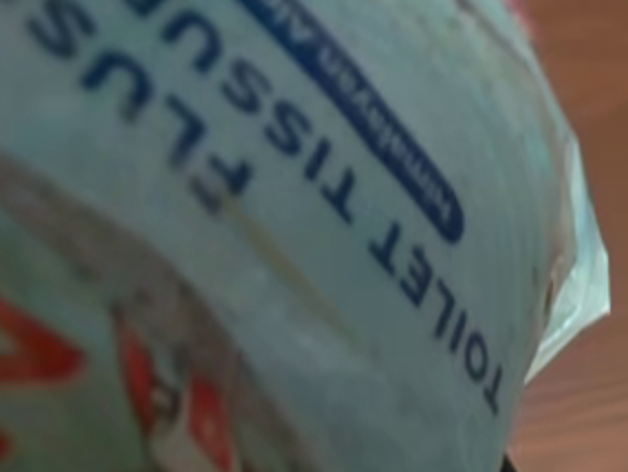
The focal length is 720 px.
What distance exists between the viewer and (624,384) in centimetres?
39.8

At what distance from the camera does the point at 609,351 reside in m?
0.396

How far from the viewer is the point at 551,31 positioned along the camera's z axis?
38.9 centimetres

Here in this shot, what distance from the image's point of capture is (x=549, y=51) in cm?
38.9
